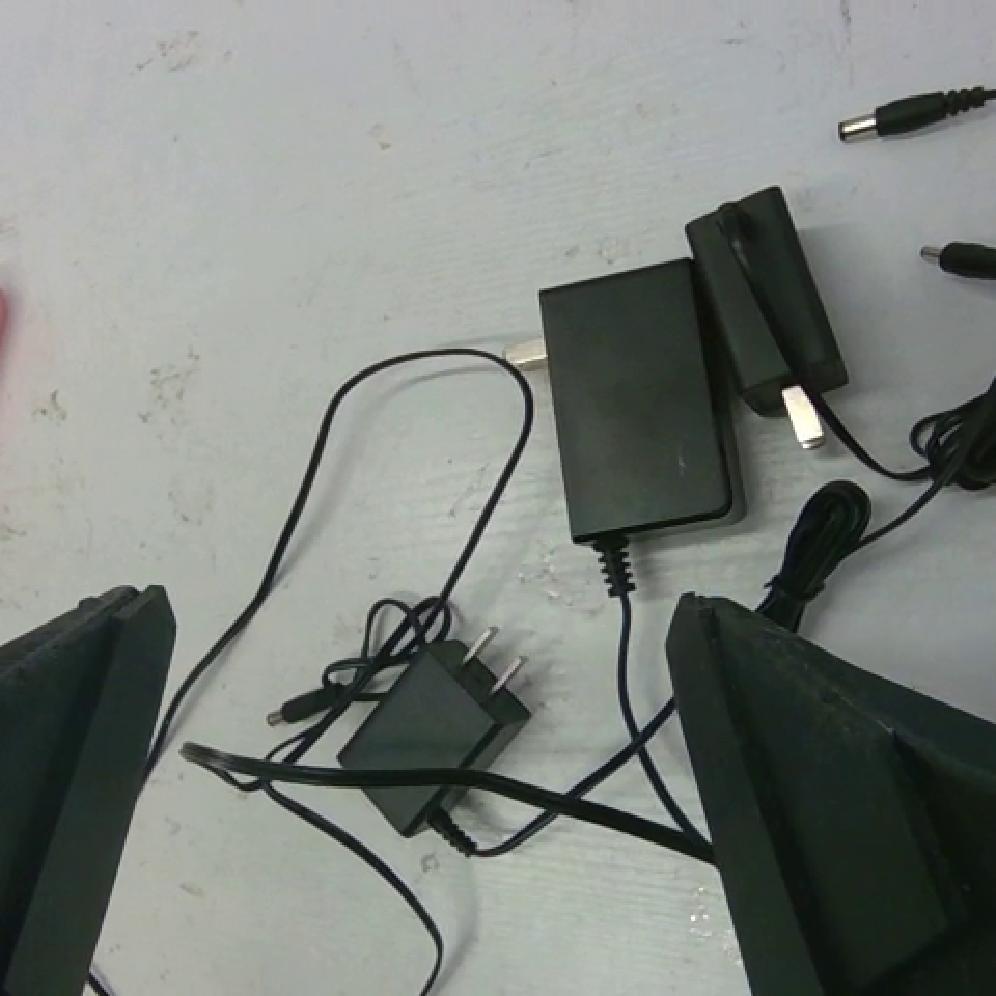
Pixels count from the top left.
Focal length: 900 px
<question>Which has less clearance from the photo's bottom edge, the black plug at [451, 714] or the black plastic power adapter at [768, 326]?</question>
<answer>the black plug</answer>
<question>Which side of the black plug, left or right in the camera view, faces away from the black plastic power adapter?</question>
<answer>left</answer>
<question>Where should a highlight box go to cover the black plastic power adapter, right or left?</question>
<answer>right</answer>
